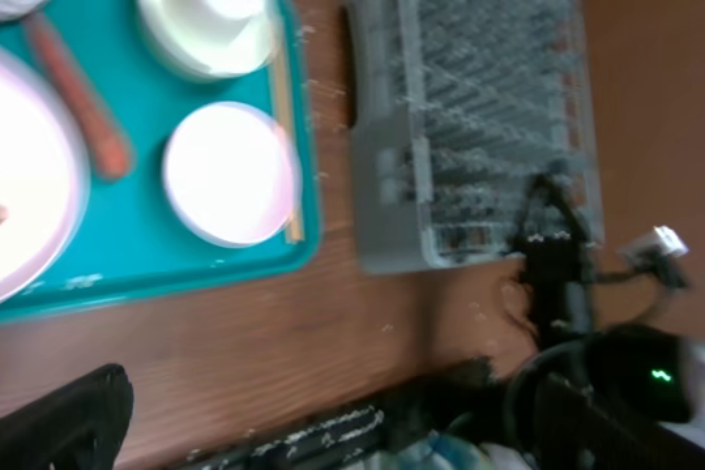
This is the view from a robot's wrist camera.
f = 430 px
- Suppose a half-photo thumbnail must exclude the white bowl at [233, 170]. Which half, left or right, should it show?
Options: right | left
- right
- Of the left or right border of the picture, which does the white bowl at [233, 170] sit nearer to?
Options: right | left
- left
